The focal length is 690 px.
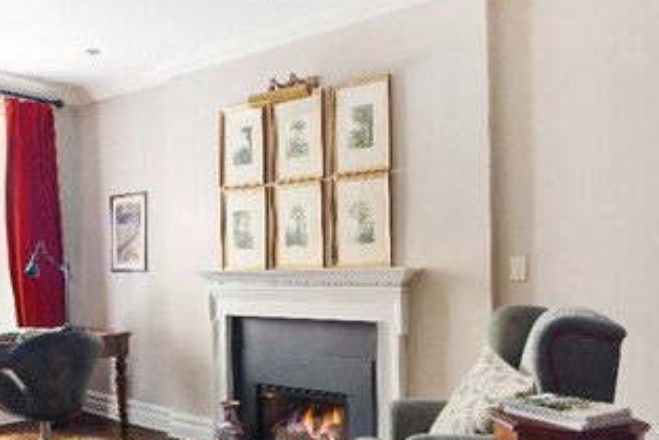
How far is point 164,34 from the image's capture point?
4.45 meters

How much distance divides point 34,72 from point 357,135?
9.09ft

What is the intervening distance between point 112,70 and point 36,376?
247 cm

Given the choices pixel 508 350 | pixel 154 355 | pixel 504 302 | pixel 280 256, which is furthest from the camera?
pixel 154 355

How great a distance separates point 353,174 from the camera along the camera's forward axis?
390cm

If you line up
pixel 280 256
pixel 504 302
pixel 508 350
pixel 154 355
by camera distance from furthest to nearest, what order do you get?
1. pixel 154 355
2. pixel 280 256
3. pixel 504 302
4. pixel 508 350

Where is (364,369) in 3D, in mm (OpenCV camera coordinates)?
(192, 849, 3815)

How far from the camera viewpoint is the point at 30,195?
5209 millimetres

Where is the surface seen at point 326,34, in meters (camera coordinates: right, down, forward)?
(-0.03, -1.05, 4.12)

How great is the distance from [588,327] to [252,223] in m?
2.54

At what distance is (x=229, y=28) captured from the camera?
4.34 metres

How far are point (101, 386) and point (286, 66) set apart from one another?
2991 mm

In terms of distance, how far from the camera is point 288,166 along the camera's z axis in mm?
4190

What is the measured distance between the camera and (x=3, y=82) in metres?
5.22

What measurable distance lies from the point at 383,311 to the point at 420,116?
1041 millimetres

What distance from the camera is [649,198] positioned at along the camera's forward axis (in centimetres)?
308

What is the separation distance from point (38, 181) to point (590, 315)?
437cm

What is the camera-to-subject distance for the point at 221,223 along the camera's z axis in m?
4.51

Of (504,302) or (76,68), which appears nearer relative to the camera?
(504,302)

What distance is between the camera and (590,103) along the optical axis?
3.26 metres

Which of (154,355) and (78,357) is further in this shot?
(154,355)

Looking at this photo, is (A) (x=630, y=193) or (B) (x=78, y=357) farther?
(B) (x=78, y=357)

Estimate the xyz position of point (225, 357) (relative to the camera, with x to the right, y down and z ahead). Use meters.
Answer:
(-0.69, 0.91, 4.42)
